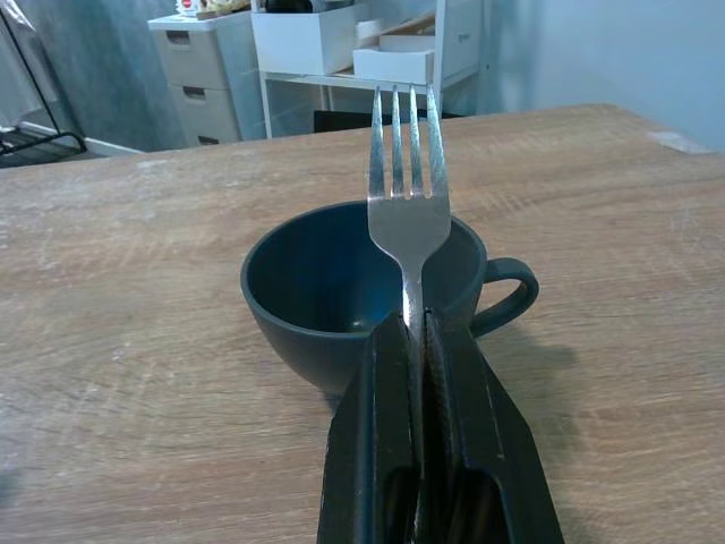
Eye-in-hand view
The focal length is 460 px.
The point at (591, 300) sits 9.6 inches from the camera.
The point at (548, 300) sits 9.7 inches from the camera.
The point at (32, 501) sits 7.0 inches from the camera.
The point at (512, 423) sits 2.7 inches from the camera.
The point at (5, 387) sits 9.0 inches from the camera.
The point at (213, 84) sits 47.5 inches from the camera.
